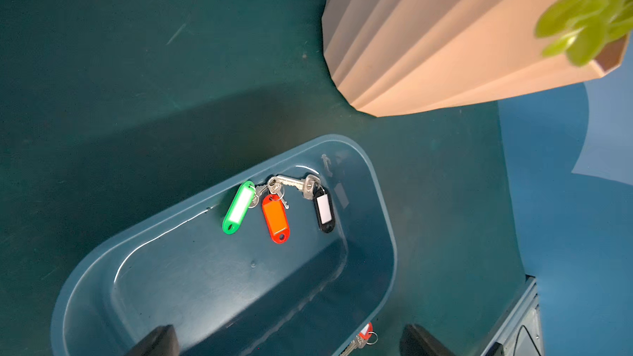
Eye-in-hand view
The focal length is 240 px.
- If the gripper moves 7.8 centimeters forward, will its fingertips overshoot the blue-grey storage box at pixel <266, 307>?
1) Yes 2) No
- 2
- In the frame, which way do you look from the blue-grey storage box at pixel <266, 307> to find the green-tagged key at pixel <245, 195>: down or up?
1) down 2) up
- 2
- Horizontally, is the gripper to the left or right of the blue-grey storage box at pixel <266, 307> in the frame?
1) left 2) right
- 2
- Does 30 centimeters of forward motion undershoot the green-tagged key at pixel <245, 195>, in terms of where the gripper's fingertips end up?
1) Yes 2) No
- 2
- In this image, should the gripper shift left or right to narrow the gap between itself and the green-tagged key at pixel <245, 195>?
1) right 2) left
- 2
